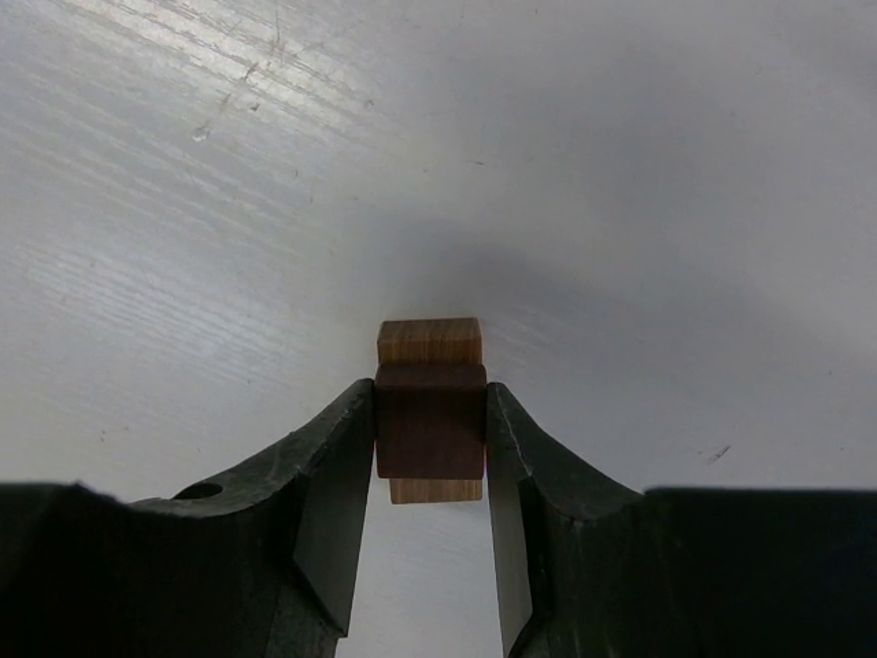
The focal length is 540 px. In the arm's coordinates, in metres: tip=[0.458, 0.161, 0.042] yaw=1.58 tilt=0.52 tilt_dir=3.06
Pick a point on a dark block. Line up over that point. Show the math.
Dark block: at (432, 429)
Spot straight below the gripper: (429, 394)
Offset right in the image ≈ 0.001 m
Offset up in the image ≈ -0.003 m
Image right, in the arm's axes = (cos(yaw), sin(yaw)) = (cos(1.58), sin(1.58)) = (-0.009, 1.000)
Image up, in the arm's axes = (-sin(yaw), cos(yaw)) = (-1.000, -0.009)
Move = offset right × image right + offset up × image up = 0.001 × (-0.009, 1.000) + (-0.003) × (-1.000, -0.009) = (0.003, 0.001) m
Target = tip + move = (0.458, 0.161) + (0.003, 0.001) = (0.461, 0.162) m
Length of the move = √(0.003² + 0.001²) = 0.003 m
Lined up already (within 0.02 m)? 0.003 < 0.02, so yes
